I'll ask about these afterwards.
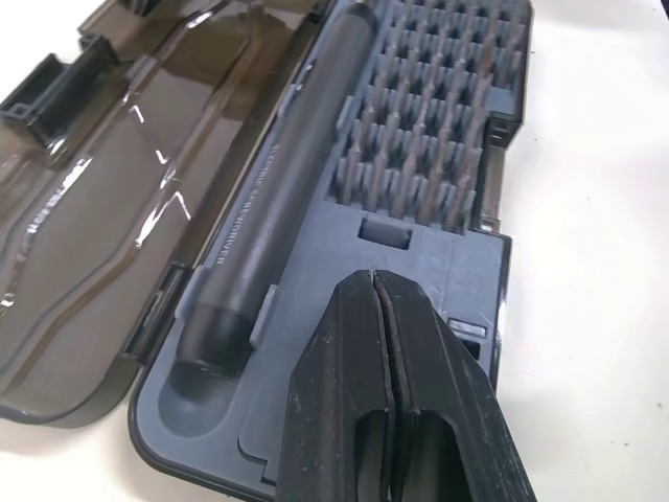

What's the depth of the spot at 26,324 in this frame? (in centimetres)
Close to 10.5 centimetres.
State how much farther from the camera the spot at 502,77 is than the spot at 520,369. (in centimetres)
About 2.5 centimetres.
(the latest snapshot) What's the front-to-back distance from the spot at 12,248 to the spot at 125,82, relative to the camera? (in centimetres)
Just about 3.8 centimetres.
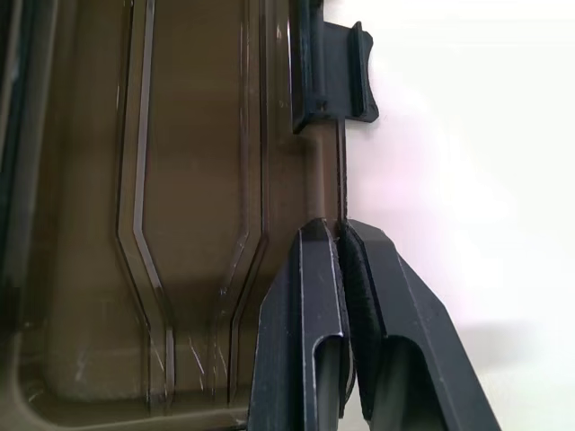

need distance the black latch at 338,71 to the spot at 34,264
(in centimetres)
Close to 10.0 centimetres.
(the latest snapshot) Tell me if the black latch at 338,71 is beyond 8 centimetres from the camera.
Yes
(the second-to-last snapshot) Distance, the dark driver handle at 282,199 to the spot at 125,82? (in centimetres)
My estimate is 9.3 centimetres.
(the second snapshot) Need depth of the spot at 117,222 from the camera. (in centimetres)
9.2 centimetres from the camera.
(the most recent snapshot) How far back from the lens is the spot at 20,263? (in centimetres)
The camera is 8.4 centimetres from the spot at 20,263.
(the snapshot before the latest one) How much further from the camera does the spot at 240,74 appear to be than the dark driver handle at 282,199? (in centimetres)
Roughly 4.9 centimetres farther from the camera.
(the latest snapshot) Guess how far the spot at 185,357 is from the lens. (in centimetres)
Roughly 9.2 centimetres.
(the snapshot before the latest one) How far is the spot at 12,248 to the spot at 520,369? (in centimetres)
approx 14.9 centimetres
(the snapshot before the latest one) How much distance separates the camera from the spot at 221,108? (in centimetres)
It's roughly 14.8 centimetres from the lens.
